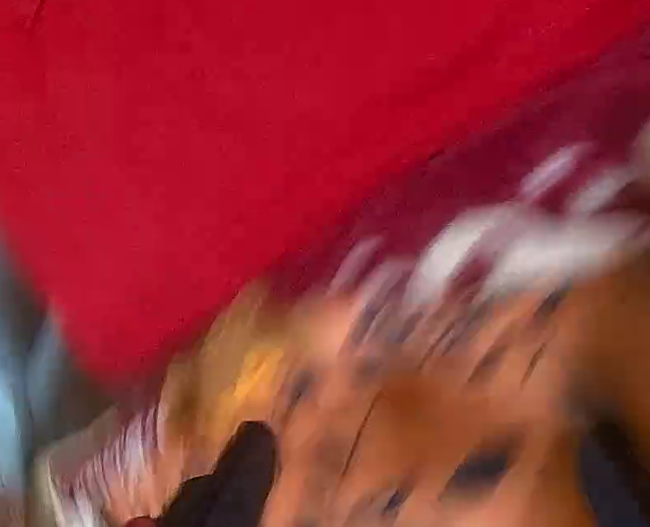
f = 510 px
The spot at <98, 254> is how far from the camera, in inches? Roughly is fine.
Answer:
Approximately 17 inches.
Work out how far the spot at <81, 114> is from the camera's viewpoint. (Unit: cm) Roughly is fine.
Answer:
About 35 centimeters from the camera.
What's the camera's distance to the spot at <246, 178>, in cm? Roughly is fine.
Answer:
Looks like 31 centimeters.
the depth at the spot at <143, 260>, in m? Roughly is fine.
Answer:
The depth is 0.41 meters.
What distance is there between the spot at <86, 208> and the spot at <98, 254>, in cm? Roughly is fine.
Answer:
Around 5 centimeters.
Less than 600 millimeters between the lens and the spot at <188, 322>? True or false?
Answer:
true
